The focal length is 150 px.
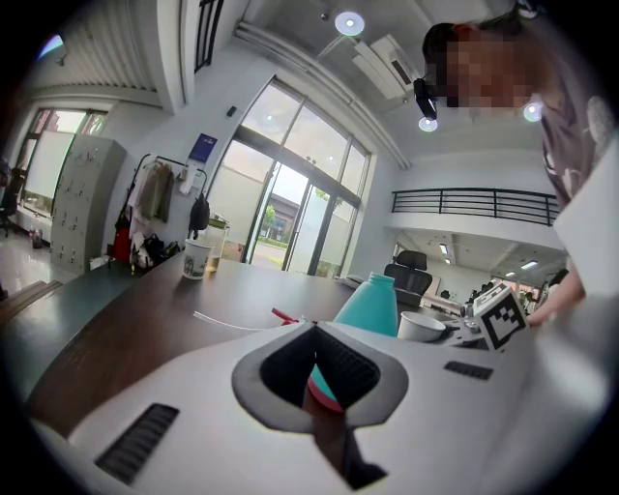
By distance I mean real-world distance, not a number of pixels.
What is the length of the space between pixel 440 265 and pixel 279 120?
7.809m

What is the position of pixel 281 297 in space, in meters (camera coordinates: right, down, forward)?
(-0.082, 0.137, 0.389)

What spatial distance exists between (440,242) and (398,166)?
291.7 centimetres

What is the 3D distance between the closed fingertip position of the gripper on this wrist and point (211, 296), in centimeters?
26.6

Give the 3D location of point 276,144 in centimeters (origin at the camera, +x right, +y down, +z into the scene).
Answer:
(-70.1, -204.9, 249.5)

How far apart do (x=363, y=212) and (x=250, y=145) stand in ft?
10.151

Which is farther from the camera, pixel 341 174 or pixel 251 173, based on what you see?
pixel 341 174

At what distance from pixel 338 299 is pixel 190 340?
0.469m

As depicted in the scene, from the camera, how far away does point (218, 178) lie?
84.74 inches

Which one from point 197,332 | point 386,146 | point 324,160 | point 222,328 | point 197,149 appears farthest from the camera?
point 386,146

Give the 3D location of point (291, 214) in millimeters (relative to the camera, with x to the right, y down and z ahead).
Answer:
(-421, -713, 3016)

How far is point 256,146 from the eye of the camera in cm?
236.8

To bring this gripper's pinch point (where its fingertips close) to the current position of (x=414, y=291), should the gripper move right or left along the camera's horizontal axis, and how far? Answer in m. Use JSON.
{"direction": "right", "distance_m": 0.986}

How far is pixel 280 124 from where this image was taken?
8.140ft

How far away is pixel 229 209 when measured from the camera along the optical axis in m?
2.352

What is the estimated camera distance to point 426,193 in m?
3.530

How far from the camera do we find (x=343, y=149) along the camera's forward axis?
3454 millimetres

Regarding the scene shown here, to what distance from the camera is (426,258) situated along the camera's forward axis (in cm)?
125.2

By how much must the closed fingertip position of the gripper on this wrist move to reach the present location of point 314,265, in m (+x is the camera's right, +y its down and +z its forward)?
(0.067, 0.356, 3.265)

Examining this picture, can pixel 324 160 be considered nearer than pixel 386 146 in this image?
Yes

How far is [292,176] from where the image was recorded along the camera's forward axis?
113.88 inches

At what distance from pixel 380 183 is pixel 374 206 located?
31.79 inches

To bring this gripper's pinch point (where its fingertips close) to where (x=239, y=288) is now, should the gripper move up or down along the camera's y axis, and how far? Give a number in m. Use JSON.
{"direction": "down", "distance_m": 0.054}

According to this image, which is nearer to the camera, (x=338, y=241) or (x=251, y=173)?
(x=251, y=173)

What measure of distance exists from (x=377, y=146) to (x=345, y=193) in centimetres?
203.1

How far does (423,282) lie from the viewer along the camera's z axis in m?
1.175

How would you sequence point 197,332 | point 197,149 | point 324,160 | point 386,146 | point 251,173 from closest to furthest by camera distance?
point 197,332, point 197,149, point 251,173, point 324,160, point 386,146
